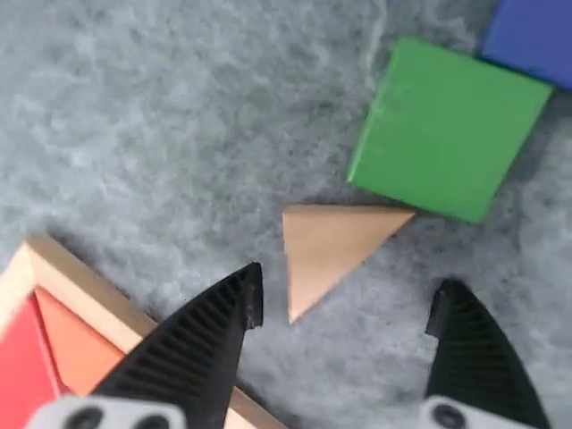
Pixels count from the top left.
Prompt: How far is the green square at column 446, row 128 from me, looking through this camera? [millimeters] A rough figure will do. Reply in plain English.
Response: I'd say 95 millimeters.

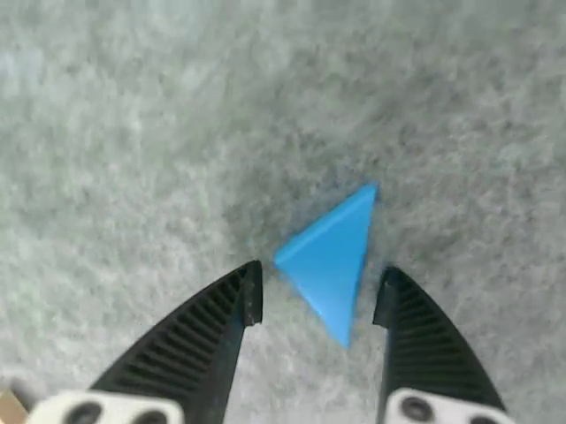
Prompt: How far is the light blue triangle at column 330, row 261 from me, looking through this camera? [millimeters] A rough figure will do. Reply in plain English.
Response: I'd say 110 millimeters.

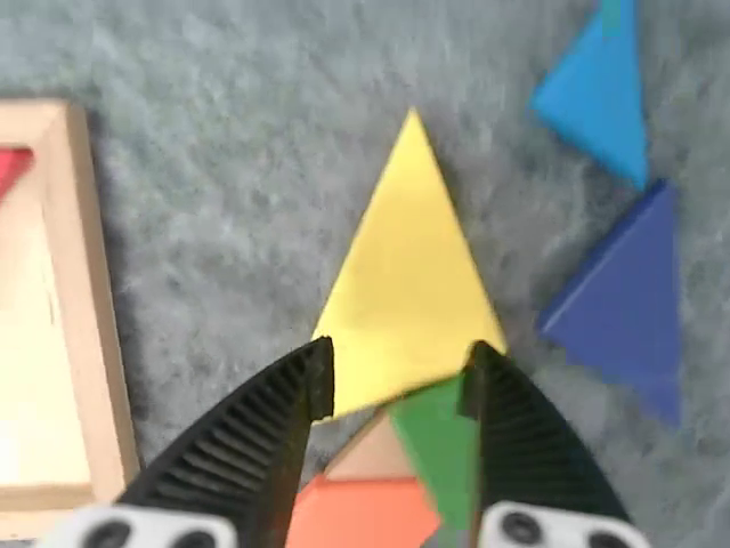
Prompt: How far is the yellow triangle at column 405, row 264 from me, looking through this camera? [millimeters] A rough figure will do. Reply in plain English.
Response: I'd say 137 millimeters.

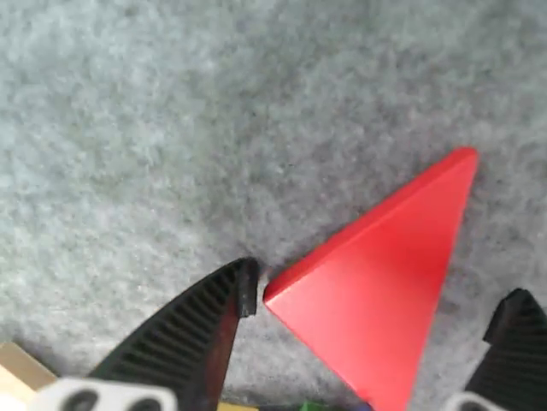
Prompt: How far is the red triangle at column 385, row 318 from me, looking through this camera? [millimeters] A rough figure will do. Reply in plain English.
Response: I'd say 104 millimeters.

